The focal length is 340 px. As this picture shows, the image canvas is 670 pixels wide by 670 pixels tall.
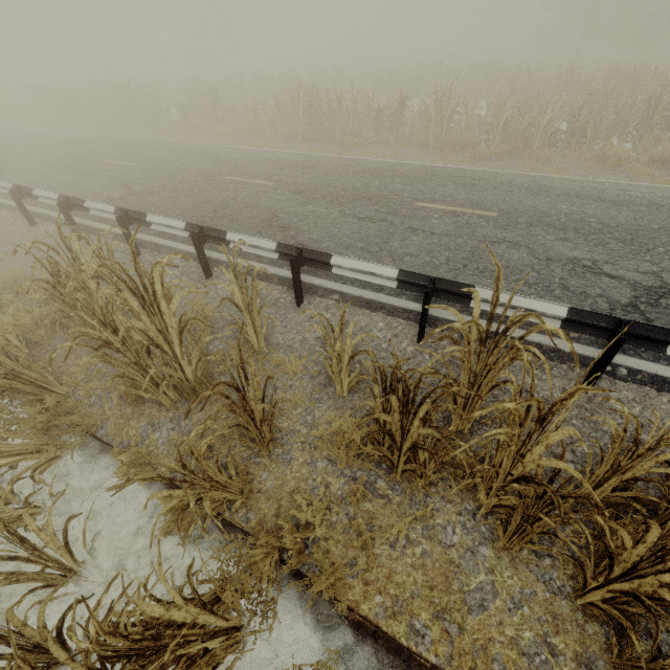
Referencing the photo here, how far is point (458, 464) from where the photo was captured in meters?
3.31

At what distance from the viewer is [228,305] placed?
5.62 meters

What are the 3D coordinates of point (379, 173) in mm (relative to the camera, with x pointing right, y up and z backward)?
(1295, 4707, -9750)

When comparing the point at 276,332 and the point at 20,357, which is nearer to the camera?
the point at 20,357

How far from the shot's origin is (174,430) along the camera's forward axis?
388 cm

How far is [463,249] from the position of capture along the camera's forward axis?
20.1 ft

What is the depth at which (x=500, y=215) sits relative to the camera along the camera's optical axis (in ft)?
23.3

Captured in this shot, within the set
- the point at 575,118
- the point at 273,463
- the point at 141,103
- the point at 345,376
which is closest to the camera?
the point at 273,463

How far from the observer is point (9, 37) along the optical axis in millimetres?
34219

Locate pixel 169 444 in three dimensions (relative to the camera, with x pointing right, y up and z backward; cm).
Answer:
(-187, -124, -379)

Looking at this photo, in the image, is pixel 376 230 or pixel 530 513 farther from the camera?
pixel 376 230

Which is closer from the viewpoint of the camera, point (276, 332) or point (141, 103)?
point (276, 332)

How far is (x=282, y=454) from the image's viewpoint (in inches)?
140

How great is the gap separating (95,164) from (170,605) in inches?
556

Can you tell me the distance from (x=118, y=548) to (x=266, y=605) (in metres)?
2.11

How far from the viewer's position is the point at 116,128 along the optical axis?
18250 mm

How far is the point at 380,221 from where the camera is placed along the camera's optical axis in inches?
283

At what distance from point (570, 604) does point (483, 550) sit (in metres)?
0.65

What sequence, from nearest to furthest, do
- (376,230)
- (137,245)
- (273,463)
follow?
(273,463)
(376,230)
(137,245)

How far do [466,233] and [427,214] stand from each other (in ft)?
3.79

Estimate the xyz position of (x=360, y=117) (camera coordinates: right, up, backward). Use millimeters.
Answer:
(1060, 8977, -13844)
